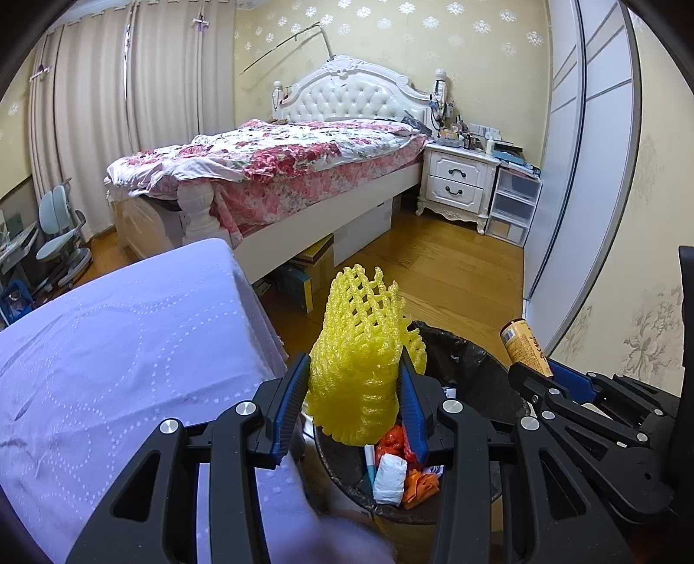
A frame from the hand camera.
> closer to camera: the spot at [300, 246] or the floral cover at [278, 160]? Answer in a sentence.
Of the spot at [300, 246] and the floral cover at [278, 160], the shallower in depth is the floral cover at [278, 160].
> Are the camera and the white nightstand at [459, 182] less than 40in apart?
no
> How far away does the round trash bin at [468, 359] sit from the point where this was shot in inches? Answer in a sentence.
Looking through the camera, the round trash bin at [468, 359] is about 13.8in away.
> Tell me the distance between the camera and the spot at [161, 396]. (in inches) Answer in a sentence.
From where the picture was taken, the spot at [161, 396] is about 5.8in away.
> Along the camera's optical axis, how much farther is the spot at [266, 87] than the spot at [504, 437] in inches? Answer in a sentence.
The spot at [266, 87] sits deeper in the scene than the spot at [504, 437], by 90.8in.
